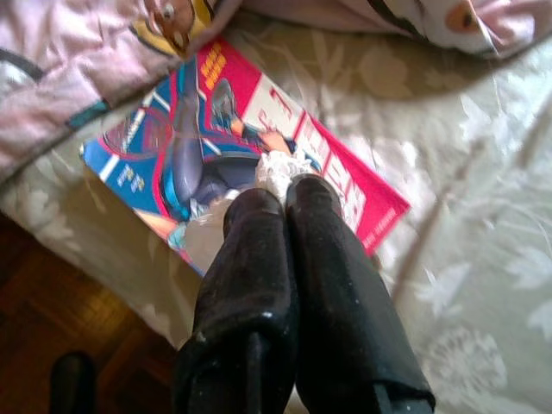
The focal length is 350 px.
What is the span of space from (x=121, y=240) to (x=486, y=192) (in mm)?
297

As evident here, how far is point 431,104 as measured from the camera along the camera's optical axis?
29.3 cm

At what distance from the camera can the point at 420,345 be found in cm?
26.5

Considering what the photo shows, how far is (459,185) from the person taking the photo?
0.923 feet

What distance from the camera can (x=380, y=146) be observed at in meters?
0.283

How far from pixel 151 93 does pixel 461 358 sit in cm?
31.6

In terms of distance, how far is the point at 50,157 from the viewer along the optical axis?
27.4 cm

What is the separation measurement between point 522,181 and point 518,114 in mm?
59

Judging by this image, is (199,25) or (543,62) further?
(543,62)

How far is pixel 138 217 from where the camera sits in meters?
0.265

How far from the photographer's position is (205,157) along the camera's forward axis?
26.5cm

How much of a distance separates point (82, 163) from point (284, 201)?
243 mm

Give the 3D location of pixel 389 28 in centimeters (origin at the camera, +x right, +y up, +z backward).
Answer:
(9.7, 14.8, -28.8)

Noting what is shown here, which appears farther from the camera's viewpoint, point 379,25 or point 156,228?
point 379,25

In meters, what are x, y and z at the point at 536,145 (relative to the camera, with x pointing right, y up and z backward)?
(0.224, 0.051, -0.293)

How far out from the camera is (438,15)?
254 millimetres

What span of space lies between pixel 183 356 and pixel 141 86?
0.849ft

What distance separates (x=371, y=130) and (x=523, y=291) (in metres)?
0.177

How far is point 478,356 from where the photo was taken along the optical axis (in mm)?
266

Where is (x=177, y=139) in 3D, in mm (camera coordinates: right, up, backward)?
(-74, 50, -265)
